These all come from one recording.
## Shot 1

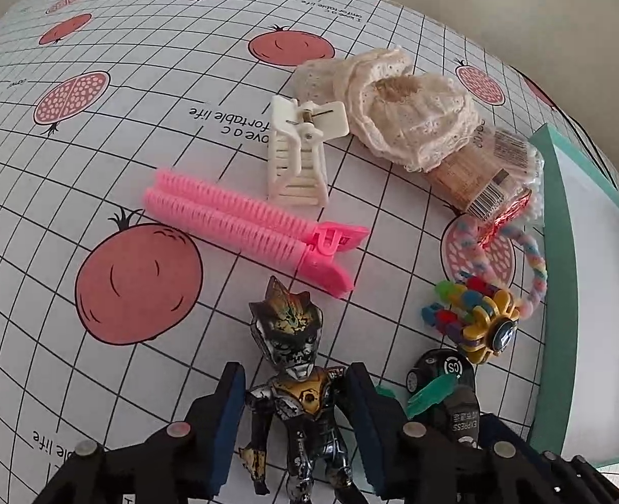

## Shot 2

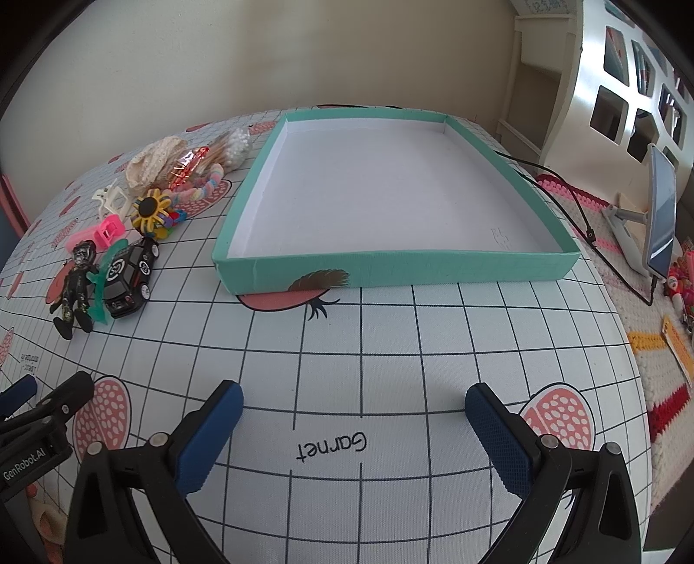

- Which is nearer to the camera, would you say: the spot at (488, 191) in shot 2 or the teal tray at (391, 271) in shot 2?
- The teal tray at (391, 271) in shot 2.
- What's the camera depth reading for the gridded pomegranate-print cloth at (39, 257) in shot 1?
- Roughly 115 mm.
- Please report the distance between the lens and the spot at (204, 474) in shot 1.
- Roughly 54 mm.
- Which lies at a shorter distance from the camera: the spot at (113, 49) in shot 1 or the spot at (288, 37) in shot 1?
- The spot at (113, 49) in shot 1.
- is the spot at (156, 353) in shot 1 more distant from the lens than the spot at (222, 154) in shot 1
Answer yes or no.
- No.
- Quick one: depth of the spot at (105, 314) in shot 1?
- Roughly 122 mm.
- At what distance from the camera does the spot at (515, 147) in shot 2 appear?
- Roughly 399 mm.
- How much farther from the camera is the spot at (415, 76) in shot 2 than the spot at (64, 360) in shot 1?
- 304 mm.
